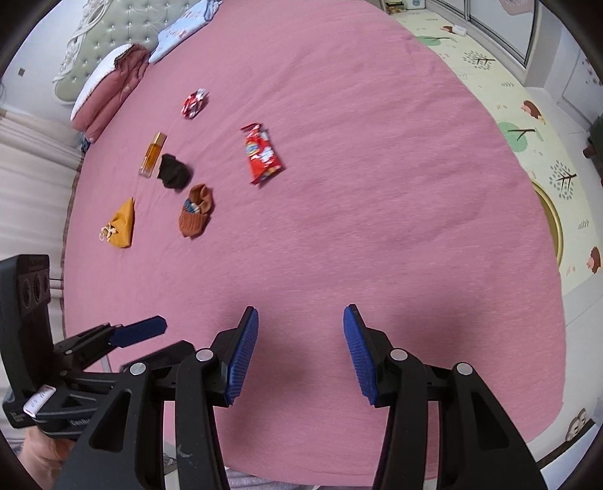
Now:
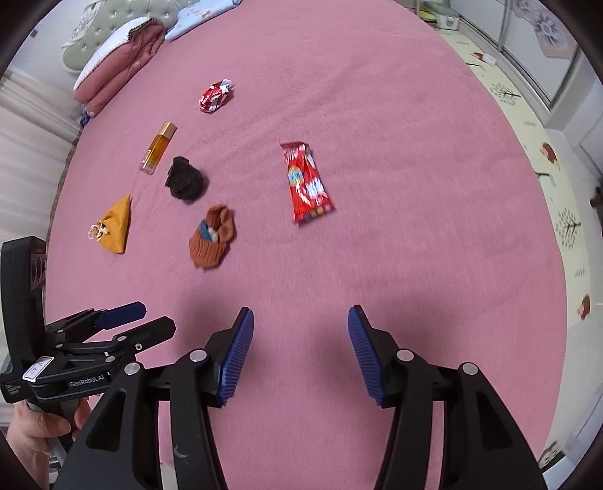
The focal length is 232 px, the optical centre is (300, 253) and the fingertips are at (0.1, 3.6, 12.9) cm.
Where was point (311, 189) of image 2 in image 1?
[264, 155]
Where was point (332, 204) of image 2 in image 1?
[281, 164]
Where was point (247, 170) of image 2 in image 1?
[220, 156]
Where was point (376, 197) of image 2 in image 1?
[317, 152]
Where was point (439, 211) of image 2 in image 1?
[374, 151]
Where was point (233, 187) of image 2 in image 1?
[211, 171]
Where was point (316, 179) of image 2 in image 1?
[267, 147]
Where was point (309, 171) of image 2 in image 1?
[262, 143]
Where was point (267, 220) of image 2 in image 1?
[236, 189]
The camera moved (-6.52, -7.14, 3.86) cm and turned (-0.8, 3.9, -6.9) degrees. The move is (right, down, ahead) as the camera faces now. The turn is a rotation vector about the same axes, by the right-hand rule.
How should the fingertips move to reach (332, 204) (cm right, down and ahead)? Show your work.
Same point in image 1: (281, 164)
Lens distortion: small
Corrected for the turn = (281, 164) rotated by (0.8, -3.9, 6.9) degrees = (276, 157)
Parallax in x = 276 − 332 = -56 px
Pixels from centre = 276 − 300 = -24 px
Depth = (focal length × move right − pixels from centre × move ahead) / parallax = (232 × (-6.52) − (-24) × 3.86) / (-56) = (-1512.64 − (-92.64)) / (-56) = -1420 / (-56) = 25.4 cm
Right of the camera ≈ 3.6 cm
Down from the camera ≈ -5.5 cm
From the fingertips = (right, down, depth) − fingertips = (3.6, -5.5, 25.4) − (0.1, 3.6, 12.9) = (3.5, -9.1, 12.5) cm
Between the fingers? no
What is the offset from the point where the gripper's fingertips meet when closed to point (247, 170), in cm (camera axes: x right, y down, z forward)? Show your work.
Same point in image 1: (220, 156)
Lens distortion: too large to triangulate
Depth ≈ 30.5 cm
Right of the camera ≈ -7.5 cm
Down from the camera ≈ -11.7 cm
From the fingertips = (right, down, depth) − fingertips = (-7.5, -11.7, 30.5) − (0.1, 3.6, 12.9) = (-7.6, -15.3, 17.6) cm
Between the fingers? no
